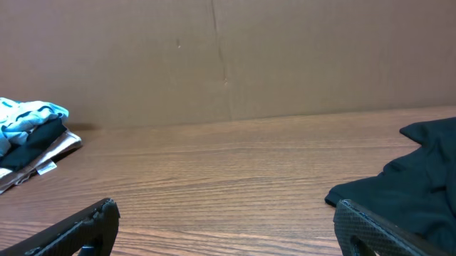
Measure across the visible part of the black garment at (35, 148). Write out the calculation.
True size ≈ 4.5 cm
Opposite edges: (27, 139), (40, 154)
Apparent size = √((40 − 27)² + (154 − 139)²) = 20 px
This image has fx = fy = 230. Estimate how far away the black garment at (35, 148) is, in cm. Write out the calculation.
Depth = focal length × true size / apparent size = 230 × 4.5 / 20 = 51.8 cm
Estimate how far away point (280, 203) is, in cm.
34.5
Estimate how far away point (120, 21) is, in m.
0.569
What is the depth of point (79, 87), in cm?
68.5
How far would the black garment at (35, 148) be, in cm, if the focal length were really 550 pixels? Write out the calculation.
Depth = focal length × true size / apparent size = 550 × 4.5 / 20 = 123.8 cm
